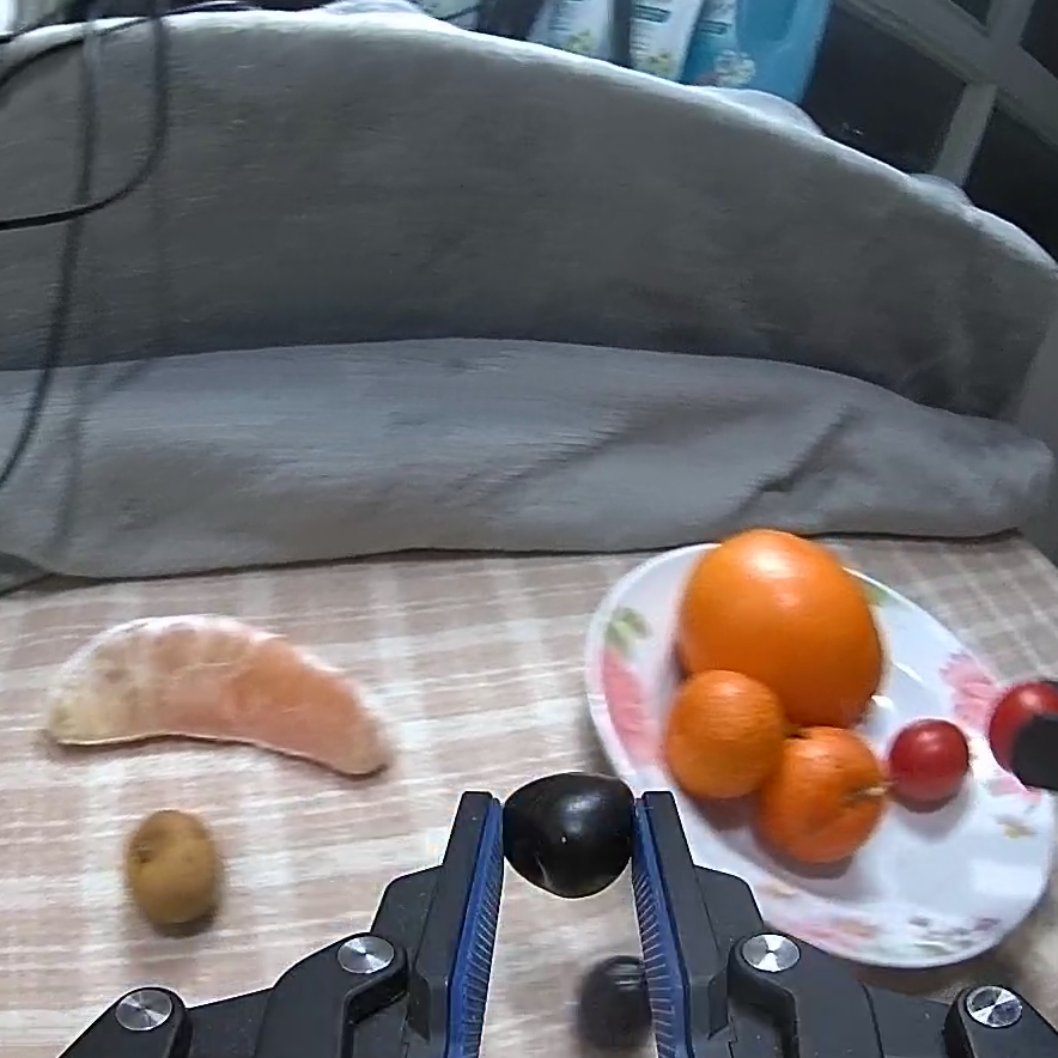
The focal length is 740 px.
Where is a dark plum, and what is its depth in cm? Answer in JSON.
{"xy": [566, 832], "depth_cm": 11.6}
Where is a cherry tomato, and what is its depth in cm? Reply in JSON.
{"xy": [930, 761], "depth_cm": 23.2}
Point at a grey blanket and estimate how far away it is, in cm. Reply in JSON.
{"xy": [342, 306], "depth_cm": 26.2}
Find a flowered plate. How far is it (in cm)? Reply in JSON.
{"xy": [978, 905], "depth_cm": 19.3}
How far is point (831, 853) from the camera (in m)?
0.202
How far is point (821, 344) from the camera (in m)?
0.365
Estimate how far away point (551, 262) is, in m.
0.283
